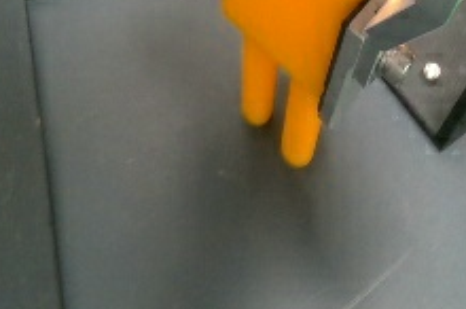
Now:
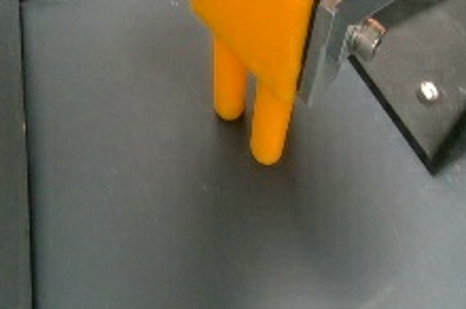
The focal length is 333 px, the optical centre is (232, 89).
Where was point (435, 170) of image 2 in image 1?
[440, 145]
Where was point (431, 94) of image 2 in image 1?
[434, 73]
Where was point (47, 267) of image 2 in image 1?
[71, 256]
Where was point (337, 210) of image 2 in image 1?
[350, 187]
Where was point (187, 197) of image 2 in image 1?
[205, 182]
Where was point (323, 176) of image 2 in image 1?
[335, 156]
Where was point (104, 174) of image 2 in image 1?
[122, 164]
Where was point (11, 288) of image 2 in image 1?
[39, 277]
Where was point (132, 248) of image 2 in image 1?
[154, 234]
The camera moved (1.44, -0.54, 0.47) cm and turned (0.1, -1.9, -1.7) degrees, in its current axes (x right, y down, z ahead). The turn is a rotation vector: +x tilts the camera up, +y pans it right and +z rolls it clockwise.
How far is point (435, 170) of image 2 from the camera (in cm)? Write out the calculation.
In image 1: (440, 145)
Lens distortion: small, but non-square pixels can throw off triangulation
Depth ~ 18.2 cm
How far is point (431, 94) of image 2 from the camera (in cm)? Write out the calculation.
In image 1: (434, 73)
Lens distortion: small
With the camera's turn undone = (434, 73) rotated by (-0.1, 1.9, 1.7) degrees = (450, 80)
Disparity in x = 450 - 431 = 19 px
Pixels from centre = 450 - 232 = 218 px
Depth = (focal length * move right - pixels from centre * move ahead) / disparity = (333 * 1.44 - 218 * 0.47) / 19 = (479.52 - 102.46) / 19 = 377.06 / 19 = 19.8 cm
